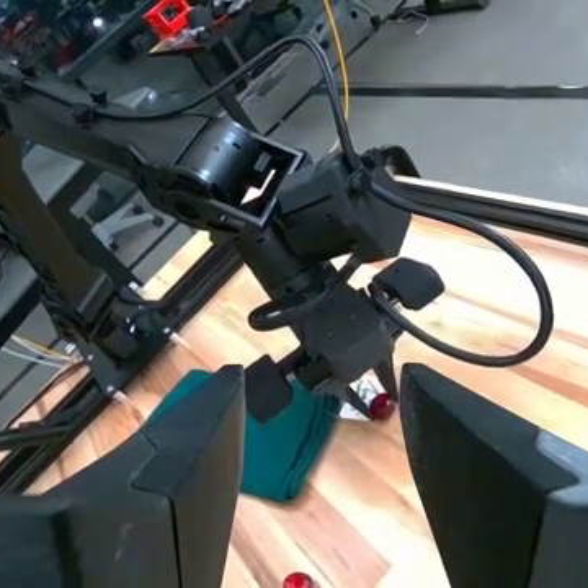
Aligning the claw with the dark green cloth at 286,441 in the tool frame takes 0.01 m to the left and 0.25 m down.
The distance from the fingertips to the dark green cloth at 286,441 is 0.41 m.
